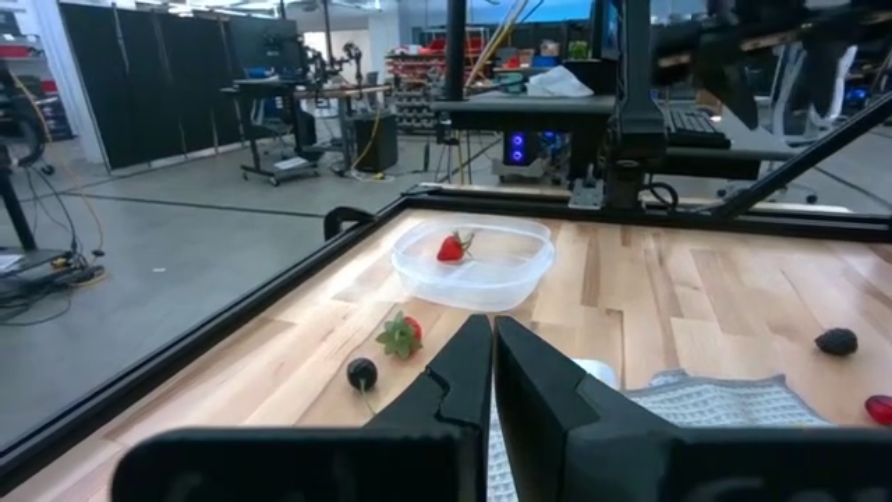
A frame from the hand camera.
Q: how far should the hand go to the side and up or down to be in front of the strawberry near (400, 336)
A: left 5.4cm, then down 14.7cm
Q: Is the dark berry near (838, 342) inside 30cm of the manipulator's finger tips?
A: no
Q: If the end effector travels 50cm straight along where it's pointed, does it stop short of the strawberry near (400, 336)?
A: no
